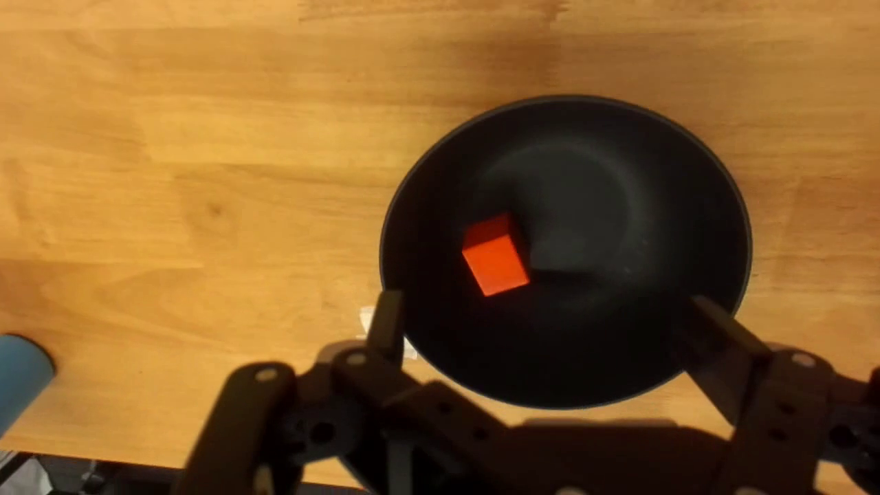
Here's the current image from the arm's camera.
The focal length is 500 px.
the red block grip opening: 2.8 centimeters
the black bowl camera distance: 27.8 centimeters
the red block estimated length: 4.2 centimeters
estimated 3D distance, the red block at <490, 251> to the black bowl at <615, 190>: 7.8 centimeters
